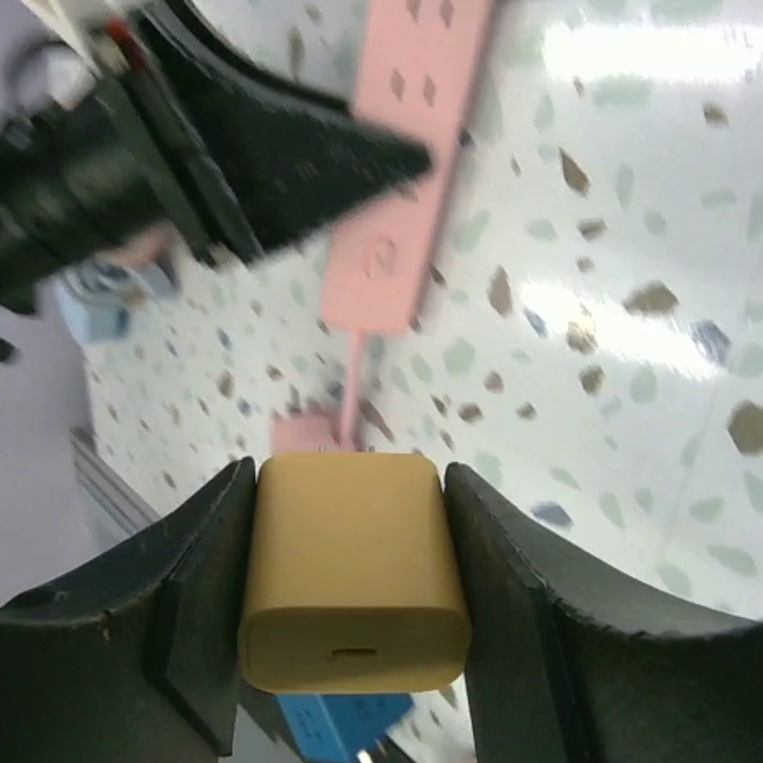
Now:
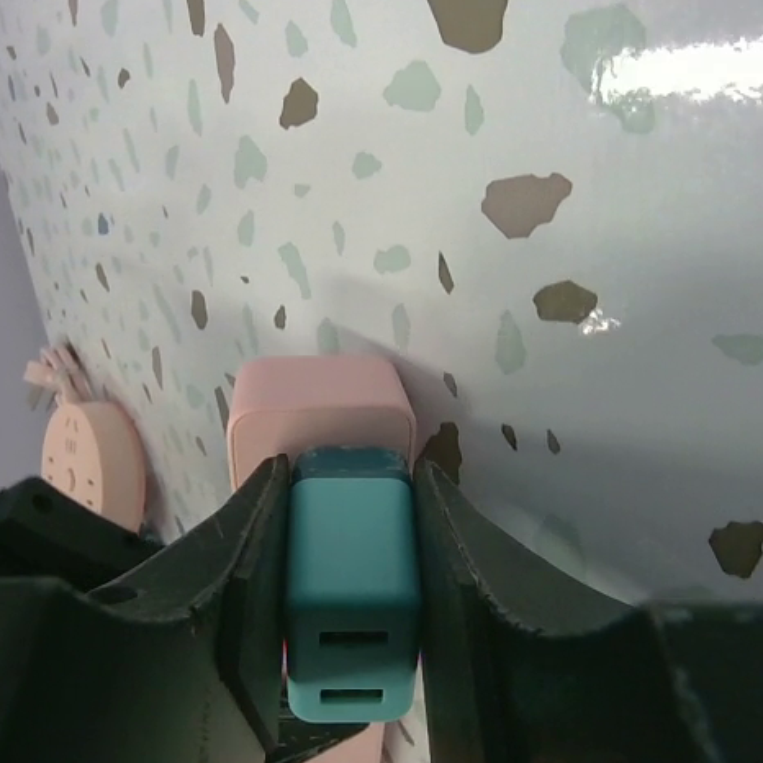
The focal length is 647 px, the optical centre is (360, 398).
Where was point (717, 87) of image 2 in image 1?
out of view
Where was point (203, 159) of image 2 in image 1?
out of view
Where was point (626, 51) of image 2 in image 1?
out of view
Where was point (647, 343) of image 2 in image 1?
out of view
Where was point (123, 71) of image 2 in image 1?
out of view
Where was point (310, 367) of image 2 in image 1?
out of view
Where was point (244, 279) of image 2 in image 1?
out of view
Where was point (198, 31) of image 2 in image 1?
out of view
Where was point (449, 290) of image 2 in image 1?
out of view
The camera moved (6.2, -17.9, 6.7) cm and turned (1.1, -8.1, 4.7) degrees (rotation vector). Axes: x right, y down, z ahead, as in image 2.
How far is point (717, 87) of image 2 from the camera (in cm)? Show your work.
Match in image 1: out of view, so can't triangulate
Estimated depth ~ 9.0 cm
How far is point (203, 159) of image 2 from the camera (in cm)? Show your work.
Match in image 1: out of view, so can't triangulate
Estimated depth ~ 22.0 cm
